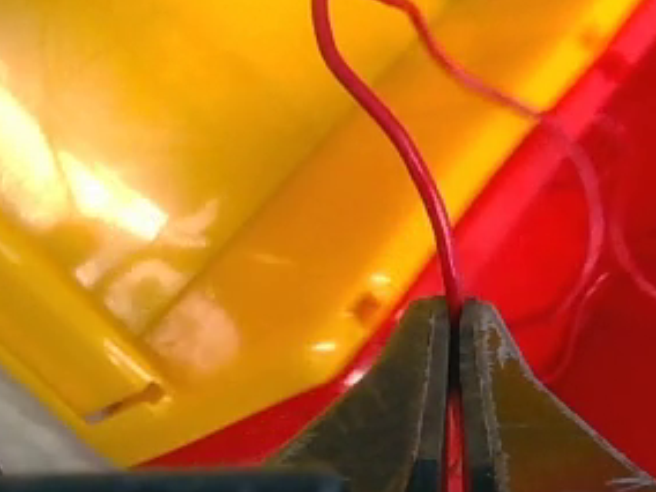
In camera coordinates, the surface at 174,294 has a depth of 25 cm.
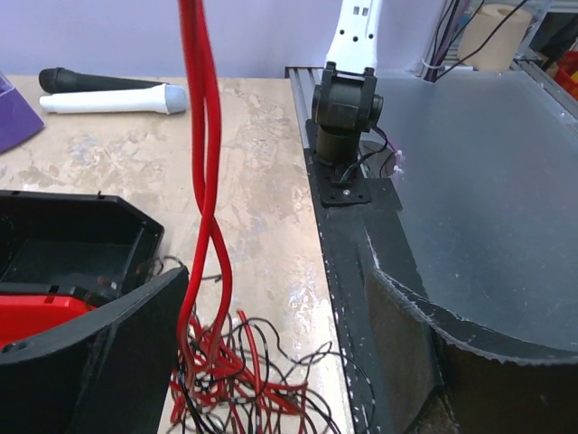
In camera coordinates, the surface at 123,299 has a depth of 11 cm.
